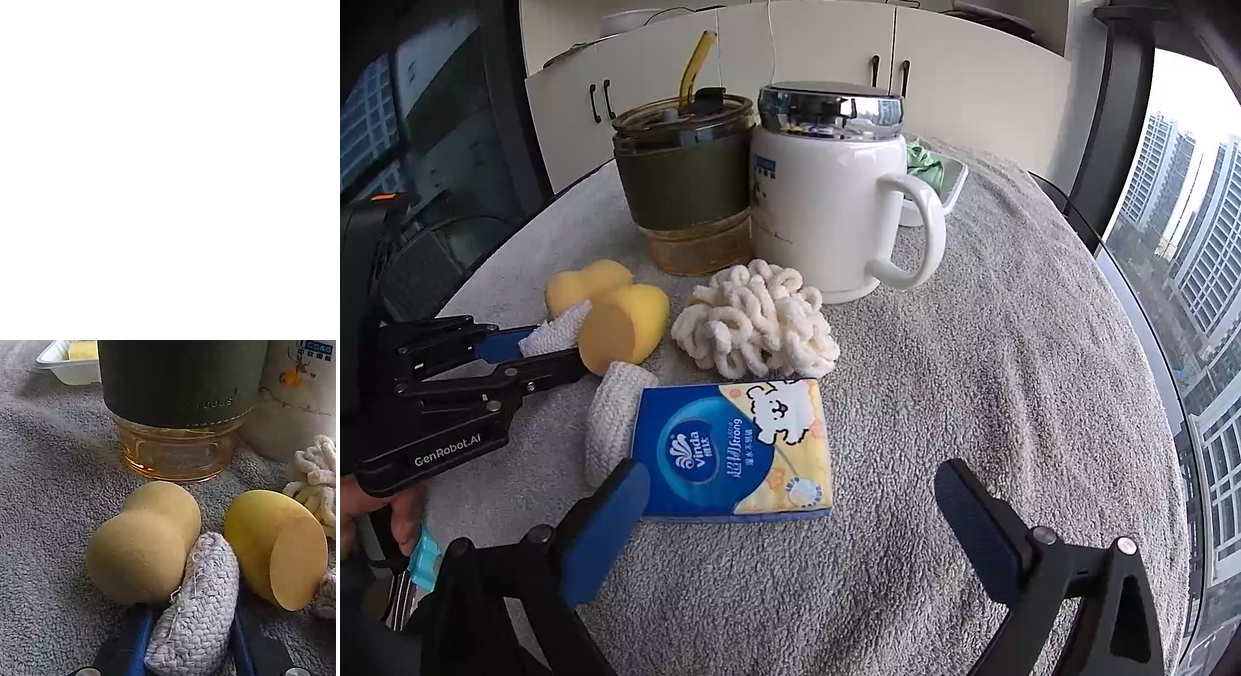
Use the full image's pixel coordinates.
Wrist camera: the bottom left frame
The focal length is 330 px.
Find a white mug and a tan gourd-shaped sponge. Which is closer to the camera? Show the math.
White mug: pixel (315, 381), depth ≈ 16.1 cm
Tan gourd-shaped sponge: pixel (142, 544), depth ≈ 11.1 cm
Depths: 11.1 < 16.1
Answer: tan gourd-shaped sponge
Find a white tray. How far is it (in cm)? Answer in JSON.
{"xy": [60, 353], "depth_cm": 28.3}
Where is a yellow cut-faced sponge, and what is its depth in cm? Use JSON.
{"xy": [273, 548], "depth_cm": 11.5}
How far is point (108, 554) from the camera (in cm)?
11.2
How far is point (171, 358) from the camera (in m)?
0.12
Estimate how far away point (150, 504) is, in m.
0.13
